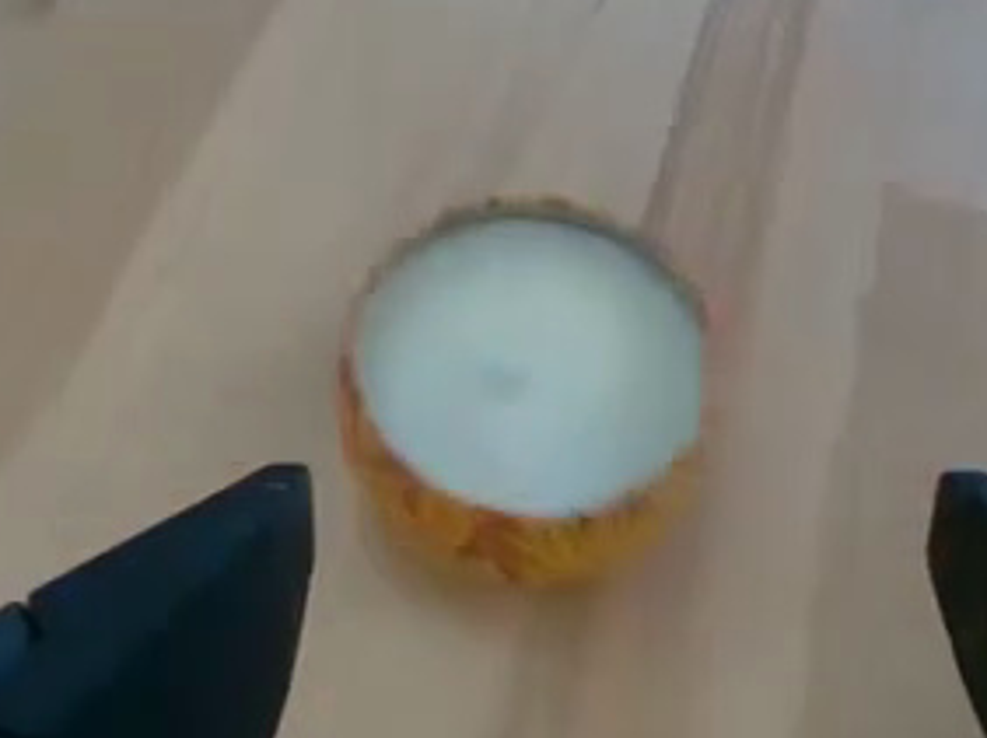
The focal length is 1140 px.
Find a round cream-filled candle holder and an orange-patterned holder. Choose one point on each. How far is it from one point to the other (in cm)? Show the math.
Round cream-filled candle holder: at (523, 355), depth ≈ 18.0 cm
Orange-patterned holder: at (491, 547), depth ≈ 16.9 cm
Gap in the image plane ≈ 2.9 cm
Depth gap = 18.0 − 16.9 = 1.1 cm
Straight-line distance = √(gap in the image plane² + depth gap²) = √(2.9² + 1.1²) = 3.1 cm
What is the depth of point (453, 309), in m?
0.18
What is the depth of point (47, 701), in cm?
6.2
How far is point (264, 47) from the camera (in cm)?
25.6
